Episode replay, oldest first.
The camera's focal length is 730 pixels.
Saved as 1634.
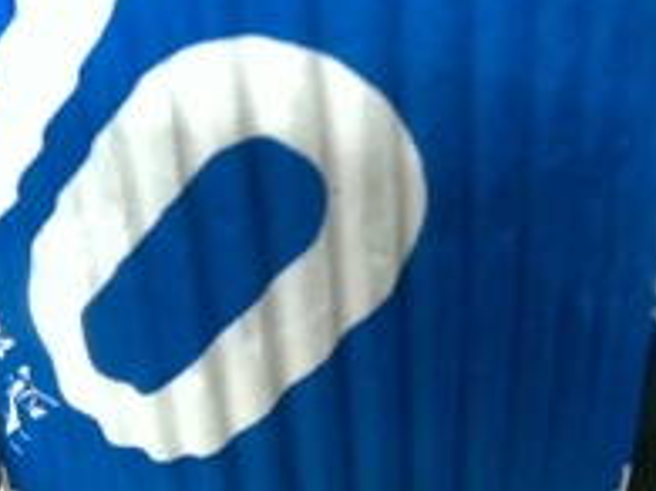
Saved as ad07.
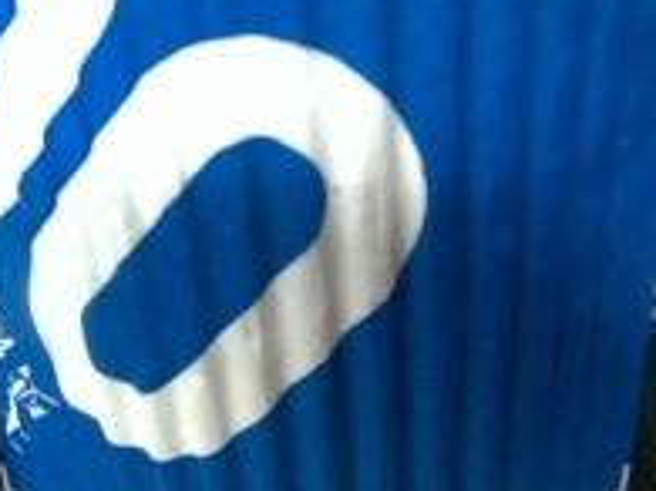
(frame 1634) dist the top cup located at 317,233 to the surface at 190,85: 0.5 inches.
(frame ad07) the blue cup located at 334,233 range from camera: 2.0 inches.
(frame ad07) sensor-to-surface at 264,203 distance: 1.9 inches.
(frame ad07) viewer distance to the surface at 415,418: 2.2 inches.
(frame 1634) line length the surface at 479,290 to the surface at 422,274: 0.2 inches.
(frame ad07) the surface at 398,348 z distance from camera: 2.1 inches.
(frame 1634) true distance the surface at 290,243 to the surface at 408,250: 0.3 inches.
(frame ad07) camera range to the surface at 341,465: 2.2 inches.
